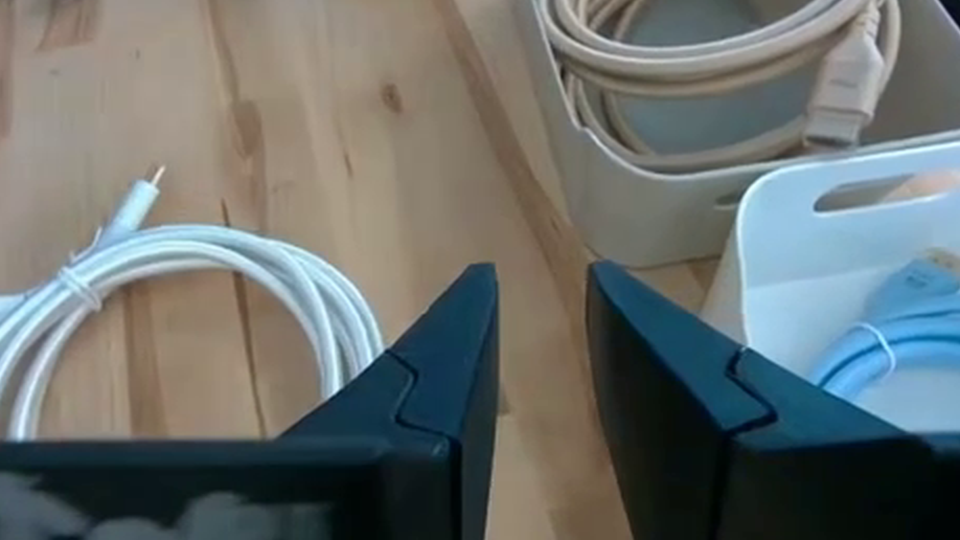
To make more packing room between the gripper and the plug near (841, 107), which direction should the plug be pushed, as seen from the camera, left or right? right
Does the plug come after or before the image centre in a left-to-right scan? after
